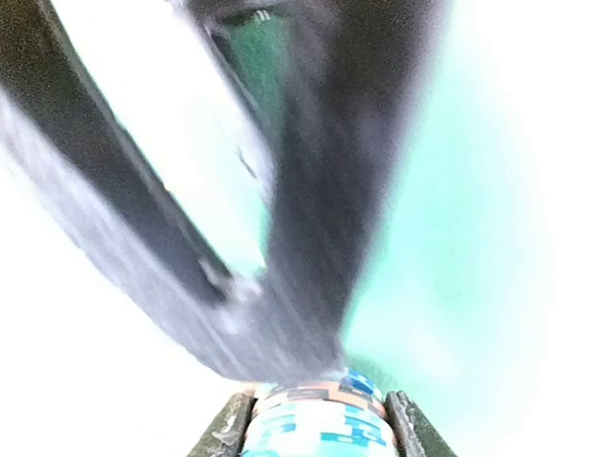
Input: Looking at this photo, what's the depth of the spot at pixel (540,378)? (Unit: inches) No need to be exact. Don't use digits.
Output: Four inches
Input: Find the depth of the spot at pixel (452,79). (Unit: inches) No need to be exact. Don't use digits.
Output: Four inches
Input: So how far away from us is the spot at pixel (603,269) in this picture? (Unit: inches) No need to be exact. Don't use digits.
Output: Four inches
